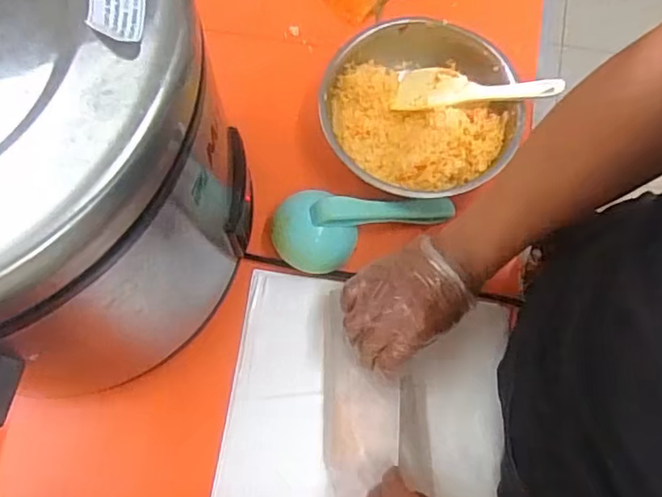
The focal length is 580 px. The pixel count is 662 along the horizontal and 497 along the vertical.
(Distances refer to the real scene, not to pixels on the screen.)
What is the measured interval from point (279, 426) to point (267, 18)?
509 millimetres

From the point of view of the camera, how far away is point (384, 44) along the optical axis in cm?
69.9

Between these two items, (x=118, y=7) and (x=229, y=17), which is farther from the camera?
(x=229, y=17)

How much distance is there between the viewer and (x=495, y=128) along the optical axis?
67.6 cm

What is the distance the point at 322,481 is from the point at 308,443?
0.039 metres

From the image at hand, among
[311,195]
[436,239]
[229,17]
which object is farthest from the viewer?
[229,17]

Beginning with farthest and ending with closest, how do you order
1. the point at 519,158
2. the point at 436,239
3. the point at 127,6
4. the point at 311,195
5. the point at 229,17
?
1. the point at 229,17
2. the point at 311,195
3. the point at 436,239
4. the point at 519,158
5. the point at 127,6

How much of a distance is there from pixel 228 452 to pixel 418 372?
21.1cm

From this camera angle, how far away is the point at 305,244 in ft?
2.043

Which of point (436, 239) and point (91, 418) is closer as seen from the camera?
point (436, 239)

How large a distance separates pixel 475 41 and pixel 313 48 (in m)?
0.201

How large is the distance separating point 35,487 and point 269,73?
541 mm

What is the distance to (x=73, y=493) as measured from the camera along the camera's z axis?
23.27 inches

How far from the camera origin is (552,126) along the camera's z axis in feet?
1.483

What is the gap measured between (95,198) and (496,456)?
0.463m

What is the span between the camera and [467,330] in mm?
639

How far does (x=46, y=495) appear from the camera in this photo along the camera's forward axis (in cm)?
58.2

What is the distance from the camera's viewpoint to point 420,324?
529 mm

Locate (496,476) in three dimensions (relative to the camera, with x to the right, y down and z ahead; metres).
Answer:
(0.162, 0.223, 0.583)

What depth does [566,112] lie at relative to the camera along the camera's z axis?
1.467ft

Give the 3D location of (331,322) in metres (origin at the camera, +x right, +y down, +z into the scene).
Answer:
(0.000, 0.080, 0.638)

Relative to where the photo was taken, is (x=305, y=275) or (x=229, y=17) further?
(x=229, y=17)

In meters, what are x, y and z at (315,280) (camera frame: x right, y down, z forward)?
(-0.018, 0.035, 0.649)
